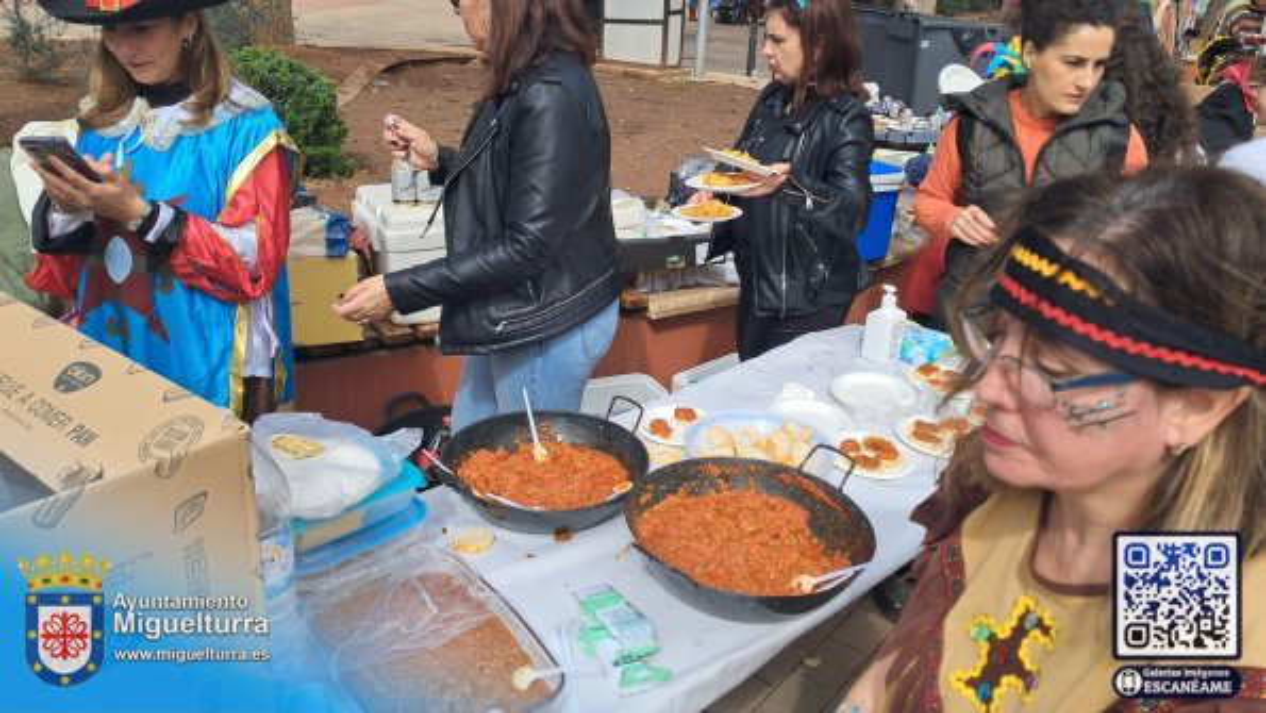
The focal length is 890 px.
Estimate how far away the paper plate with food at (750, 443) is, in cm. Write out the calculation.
Edge pixels: (687, 432), (835, 455)
Physical span ≈ 39.3 cm
Span in the image = √((835 − 687)² + (455 − 432)²) = 150 px
Depth = focal length × physical span ÷ span in the image = 890 × 39.3 ÷ 150 = 233.2 cm
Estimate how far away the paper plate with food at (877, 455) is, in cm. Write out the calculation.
Edge pixels: (834, 446), (913, 460)
Physical span ≈ 21.2 cm
Span in the image = √((913 − 834)² + (460 − 446)²) = 80 px
Depth = focal length × physical span ÷ span in the image = 890 × 21.2 ÷ 80 = 235.8 cm
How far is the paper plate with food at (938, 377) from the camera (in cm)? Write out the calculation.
Edge pixels: (911, 375), (959, 375)
Physical span ≈ 15.8 cm
Span in the image = 959 − 911 = 48 px
Depth = focal length × physical span ÷ span in the image = 890 × 15.8 ÷ 48 = 293.0 cm
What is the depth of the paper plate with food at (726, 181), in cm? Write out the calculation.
Edge pixels: (685, 181), (758, 185)
Physical span ≈ 27.3 cm
Span in the image = √((758 − 685)² + (185 − 181)²) = 73 px
Depth = focal length × physical span ÷ span in the image = 890 × 27.3 ÷ 73 = 332.8 cm
